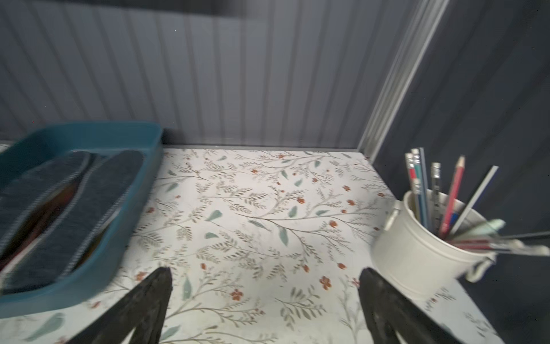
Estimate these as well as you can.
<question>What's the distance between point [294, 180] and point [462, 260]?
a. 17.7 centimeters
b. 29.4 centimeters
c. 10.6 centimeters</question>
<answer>b. 29.4 centimeters</answer>
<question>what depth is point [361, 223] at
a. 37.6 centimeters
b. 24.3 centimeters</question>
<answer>a. 37.6 centimeters</answer>
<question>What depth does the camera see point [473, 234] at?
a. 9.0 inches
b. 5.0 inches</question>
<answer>a. 9.0 inches</answer>
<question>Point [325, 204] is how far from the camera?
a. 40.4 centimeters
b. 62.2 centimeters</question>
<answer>a. 40.4 centimeters</answer>
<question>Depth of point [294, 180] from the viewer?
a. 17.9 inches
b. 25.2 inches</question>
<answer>a. 17.9 inches</answer>
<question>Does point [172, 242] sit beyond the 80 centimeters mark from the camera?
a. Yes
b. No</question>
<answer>b. No</answer>
